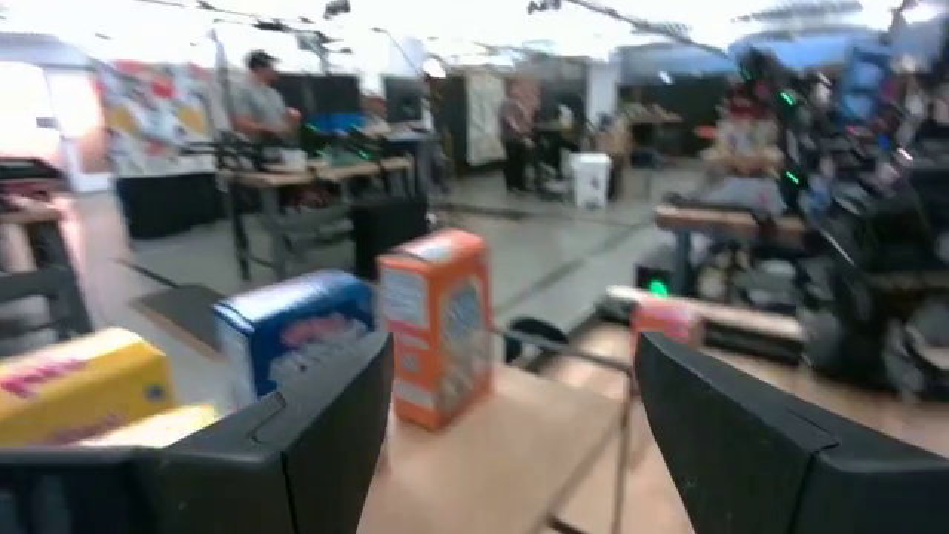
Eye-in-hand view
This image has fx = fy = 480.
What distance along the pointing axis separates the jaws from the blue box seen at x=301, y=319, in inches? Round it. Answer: 5
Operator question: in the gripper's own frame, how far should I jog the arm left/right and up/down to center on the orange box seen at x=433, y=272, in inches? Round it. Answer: 1 left, 2 down
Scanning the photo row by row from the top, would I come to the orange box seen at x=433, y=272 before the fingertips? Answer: yes
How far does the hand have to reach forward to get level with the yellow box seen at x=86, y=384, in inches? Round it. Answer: 2
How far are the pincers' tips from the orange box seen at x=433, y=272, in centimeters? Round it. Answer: 19
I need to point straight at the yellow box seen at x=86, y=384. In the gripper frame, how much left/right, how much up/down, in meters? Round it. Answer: 0.16 left, 0.05 down
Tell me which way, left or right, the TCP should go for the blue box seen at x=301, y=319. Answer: left
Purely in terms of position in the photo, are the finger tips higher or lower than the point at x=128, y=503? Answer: higher
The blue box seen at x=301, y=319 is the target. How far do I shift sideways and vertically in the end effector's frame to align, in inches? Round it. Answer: 4 left, 2 down
